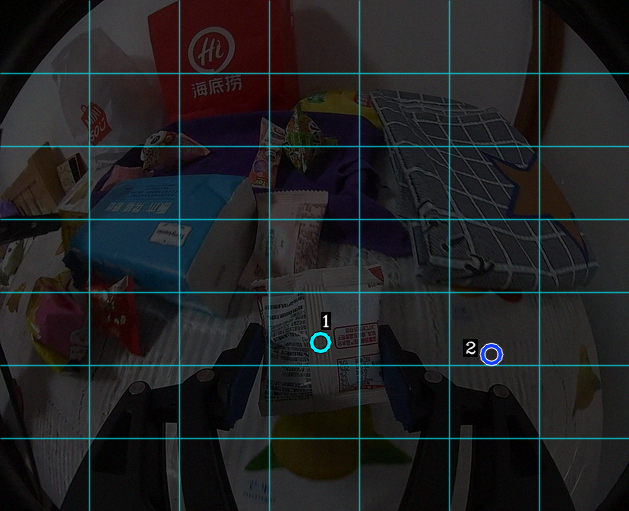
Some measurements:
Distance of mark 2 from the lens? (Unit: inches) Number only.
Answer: 5.1
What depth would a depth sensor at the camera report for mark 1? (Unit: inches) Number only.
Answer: 4.1
